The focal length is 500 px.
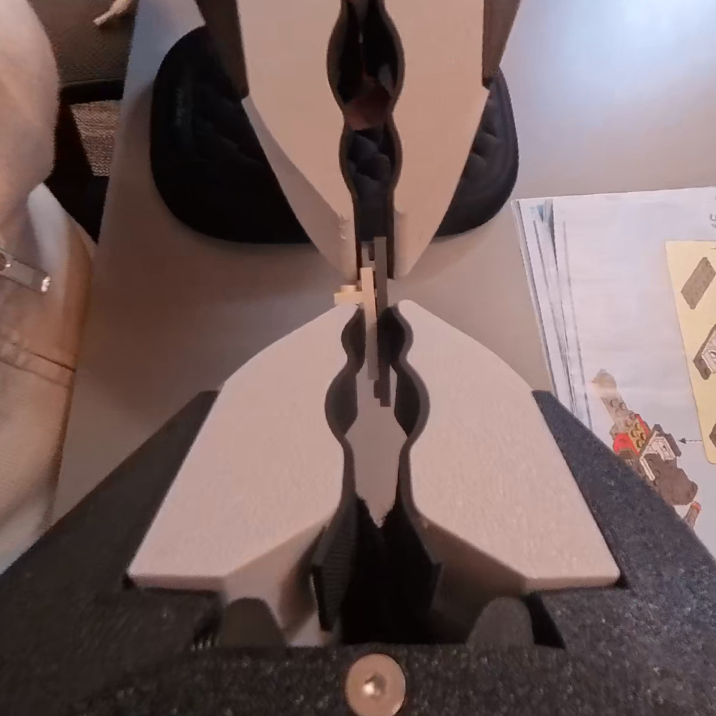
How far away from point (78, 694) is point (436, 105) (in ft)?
0.442

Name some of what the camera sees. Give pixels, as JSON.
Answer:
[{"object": "thin dark lego plate", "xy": [384, 377]}]

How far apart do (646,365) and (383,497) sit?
0.472ft

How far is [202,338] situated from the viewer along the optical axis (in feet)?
0.773

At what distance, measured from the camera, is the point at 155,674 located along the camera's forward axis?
5.3 cm

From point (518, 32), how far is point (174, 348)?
267 mm

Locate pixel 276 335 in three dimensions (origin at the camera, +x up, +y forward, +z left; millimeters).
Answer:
(11, 238, 37)

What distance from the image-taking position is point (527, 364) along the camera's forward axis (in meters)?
0.238

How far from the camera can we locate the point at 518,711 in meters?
0.049

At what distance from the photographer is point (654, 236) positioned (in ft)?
0.843

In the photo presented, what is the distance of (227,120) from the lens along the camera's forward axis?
0.790ft

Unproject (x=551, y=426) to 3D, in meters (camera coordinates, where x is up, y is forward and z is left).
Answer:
(-0.012, 0.087, -0.034)

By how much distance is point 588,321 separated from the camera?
24.4 cm

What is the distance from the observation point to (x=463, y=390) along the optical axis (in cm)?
9.6

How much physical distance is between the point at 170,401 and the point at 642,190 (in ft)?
0.876
